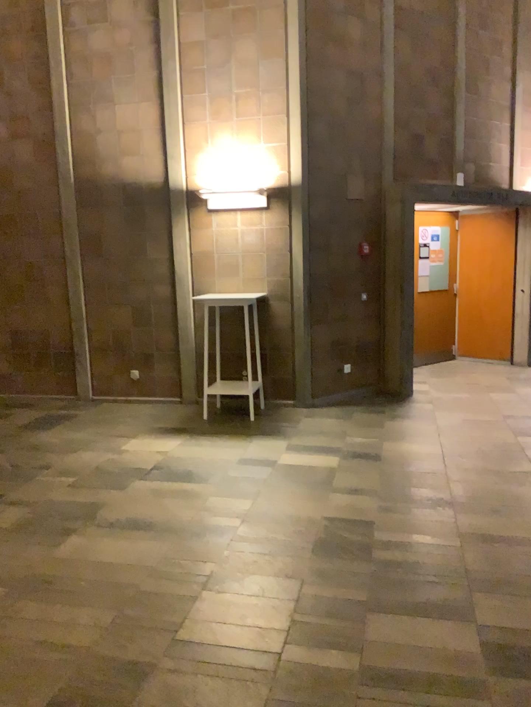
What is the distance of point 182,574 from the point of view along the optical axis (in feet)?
9.37

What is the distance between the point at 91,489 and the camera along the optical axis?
397 centimetres

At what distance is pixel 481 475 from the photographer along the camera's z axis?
405 cm

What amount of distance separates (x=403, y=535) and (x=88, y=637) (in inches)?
66.9

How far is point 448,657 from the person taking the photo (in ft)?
7.34

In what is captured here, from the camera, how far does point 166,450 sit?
4.73 metres

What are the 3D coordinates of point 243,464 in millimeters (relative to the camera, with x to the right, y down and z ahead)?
(-156, 881, 4375)

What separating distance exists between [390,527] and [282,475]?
102cm

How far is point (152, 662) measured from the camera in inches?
87.6

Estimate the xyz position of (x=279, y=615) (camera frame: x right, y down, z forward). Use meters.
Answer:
(0.06, 1.16, 2.53)

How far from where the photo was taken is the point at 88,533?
332 cm

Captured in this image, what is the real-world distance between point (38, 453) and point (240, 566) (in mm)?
2540

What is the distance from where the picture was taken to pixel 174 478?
412cm

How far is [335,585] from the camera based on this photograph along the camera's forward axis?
2.75 metres

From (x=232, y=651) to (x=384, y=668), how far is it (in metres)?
0.58

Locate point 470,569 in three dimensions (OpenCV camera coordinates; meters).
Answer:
(1.00, 1.09, 2.86)
